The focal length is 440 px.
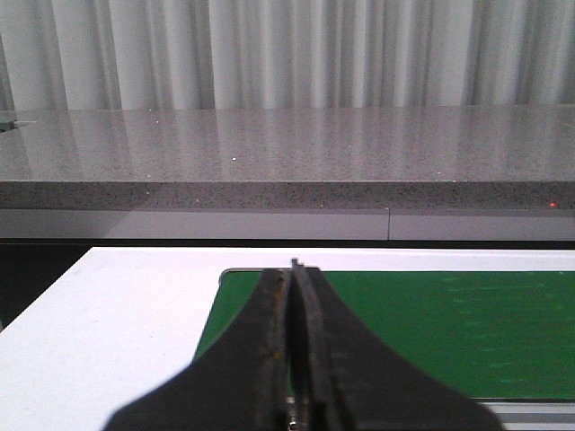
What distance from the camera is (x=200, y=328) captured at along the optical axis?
17.47 inches

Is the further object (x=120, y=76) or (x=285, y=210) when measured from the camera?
(x=120, y=76)

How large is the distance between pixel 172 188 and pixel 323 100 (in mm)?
681

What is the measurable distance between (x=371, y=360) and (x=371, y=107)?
1147 mm

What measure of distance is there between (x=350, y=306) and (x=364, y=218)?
251 millimetres

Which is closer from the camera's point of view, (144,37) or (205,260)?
(205,260)

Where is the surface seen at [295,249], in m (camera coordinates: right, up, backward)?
(0.009, -0.073, -0.603)

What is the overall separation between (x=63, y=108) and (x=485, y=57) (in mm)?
1132

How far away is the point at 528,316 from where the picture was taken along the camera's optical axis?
33.5 cm

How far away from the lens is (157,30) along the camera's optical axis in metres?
1.11

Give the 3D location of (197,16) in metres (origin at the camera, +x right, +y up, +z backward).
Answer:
(-0.228, 0.449, -1.112)

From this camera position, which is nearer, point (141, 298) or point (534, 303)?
point (534, 303)

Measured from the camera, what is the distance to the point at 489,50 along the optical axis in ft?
3.70

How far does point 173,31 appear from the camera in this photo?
3.566 ft

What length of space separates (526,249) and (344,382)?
608 mm

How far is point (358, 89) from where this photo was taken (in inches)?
44.90

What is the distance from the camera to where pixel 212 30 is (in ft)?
3.52

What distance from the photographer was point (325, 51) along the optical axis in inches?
43.59

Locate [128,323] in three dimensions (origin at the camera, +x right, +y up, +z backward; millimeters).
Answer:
(-165, -132, -455)

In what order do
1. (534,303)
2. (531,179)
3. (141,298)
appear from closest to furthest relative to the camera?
(534,303) < (141,298) < (531,179)

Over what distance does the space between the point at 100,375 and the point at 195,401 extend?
15.00 inches

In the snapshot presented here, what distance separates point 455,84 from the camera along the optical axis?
112.8 centimetres

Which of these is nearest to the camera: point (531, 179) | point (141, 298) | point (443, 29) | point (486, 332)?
point (486, 332)
